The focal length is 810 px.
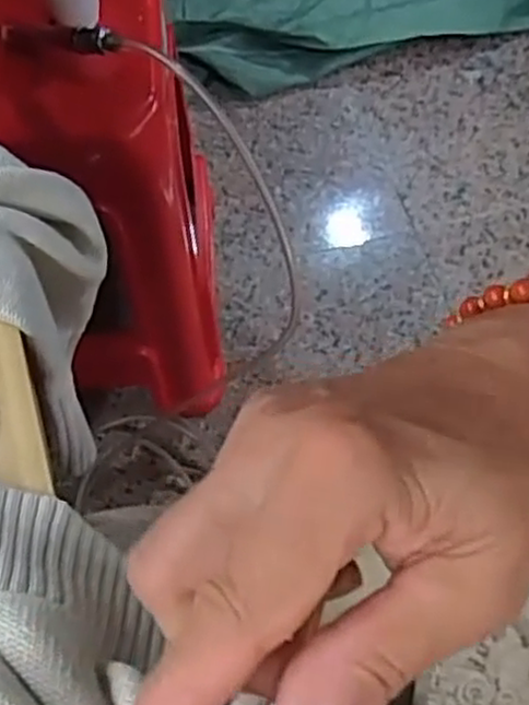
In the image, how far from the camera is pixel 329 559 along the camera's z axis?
18.1 cm

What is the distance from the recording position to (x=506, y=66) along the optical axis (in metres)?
1.48

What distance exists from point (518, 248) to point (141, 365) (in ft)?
2.07

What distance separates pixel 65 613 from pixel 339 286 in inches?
39.36

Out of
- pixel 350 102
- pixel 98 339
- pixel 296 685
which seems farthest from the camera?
pixel 350 102

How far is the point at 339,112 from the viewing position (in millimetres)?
1399

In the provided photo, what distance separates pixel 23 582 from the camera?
28.8 cm

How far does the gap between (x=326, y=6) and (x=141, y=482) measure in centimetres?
94.3

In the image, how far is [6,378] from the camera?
374 millimetres

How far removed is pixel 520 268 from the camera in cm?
129.3

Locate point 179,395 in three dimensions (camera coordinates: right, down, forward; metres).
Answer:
(-0.117, 0.056, 1.083)

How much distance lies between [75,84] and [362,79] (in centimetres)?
79.9

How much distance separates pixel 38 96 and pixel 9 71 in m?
0.04

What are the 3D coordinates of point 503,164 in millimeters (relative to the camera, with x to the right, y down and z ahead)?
(383, -309, 1384)

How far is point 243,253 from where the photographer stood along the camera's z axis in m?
1.26

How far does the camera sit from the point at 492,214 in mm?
1329

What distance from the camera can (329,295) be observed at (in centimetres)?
123.9

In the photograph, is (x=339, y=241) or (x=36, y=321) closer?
(x=36, y=321)

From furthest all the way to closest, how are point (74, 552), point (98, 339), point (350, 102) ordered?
point (350, 102) > point (98, 339) > point (74, 552)

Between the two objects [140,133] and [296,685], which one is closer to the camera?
[296,685]

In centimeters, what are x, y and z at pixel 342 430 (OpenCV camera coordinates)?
(1.7, 1.7, 18.4)

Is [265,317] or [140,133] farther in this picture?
[265,317]

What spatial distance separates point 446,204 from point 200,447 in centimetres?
56.6
